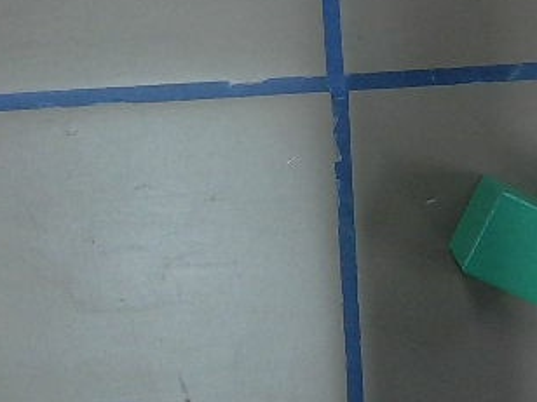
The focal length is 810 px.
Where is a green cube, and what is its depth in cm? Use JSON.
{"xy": [511, 241], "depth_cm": 43.5}
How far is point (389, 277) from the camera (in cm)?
48.9
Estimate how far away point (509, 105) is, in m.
0.475
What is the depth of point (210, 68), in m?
0.469
